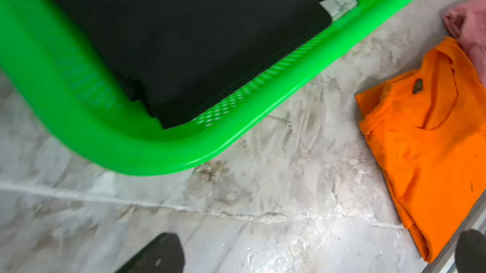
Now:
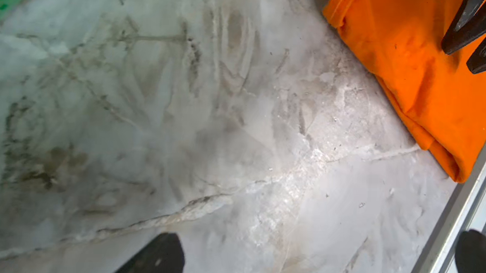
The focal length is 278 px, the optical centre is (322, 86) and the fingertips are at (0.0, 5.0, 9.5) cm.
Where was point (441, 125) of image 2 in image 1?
[420, 214]
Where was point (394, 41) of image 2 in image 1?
[397, 151]
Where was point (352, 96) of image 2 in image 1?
[365, 178]
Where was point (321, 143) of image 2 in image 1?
[342, 202]
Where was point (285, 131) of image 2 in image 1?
[323, 188]
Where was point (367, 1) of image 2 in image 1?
[385, 124]
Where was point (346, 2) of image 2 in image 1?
[374, 122]
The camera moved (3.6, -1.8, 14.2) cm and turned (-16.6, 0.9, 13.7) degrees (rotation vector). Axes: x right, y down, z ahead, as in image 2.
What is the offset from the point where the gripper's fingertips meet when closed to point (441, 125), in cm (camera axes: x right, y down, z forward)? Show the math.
Same point in image 1: (420, 214)
Lens distortion: small, but non-square pixels can throw off triangulation
Depth by eye ≈ 23.3 cm
Right of the camera ≈ 10.0 cm
Down from the camera ≈ 3.0 cm
From the fingertips = (right, down, depth) − fingertips = (10.0, 3.0, 23.3) − (0.0, 5.0, 9.5) = (10.0, -2.0, 13.8) cm
Would closing now pinch that exact spot? no
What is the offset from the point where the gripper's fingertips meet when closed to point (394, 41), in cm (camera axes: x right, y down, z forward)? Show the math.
Same point in image 1: (397, 151)
Lens distortion: small, but non-square pixels can throw off triangulation
Depth by eye ≈ 21.3 cm
Right of the camera ≈ 5.6 cm
Down from the camera ≈ -3.2 cm
From the fingertips = (right, down, depth) − fingertips = (5.6, -3.2, 21.3) − (0.0, 5.0, 9.5) = (5.6, -8.2, 11.8) cm
Would closing now pinch that exact spot? no
